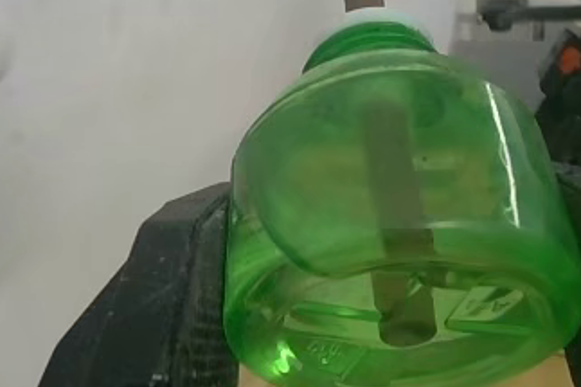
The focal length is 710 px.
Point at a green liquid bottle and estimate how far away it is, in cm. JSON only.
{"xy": [407, 265], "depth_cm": 7.6}
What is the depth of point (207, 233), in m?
0.08
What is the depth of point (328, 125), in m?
0.09
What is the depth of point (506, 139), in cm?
8.4
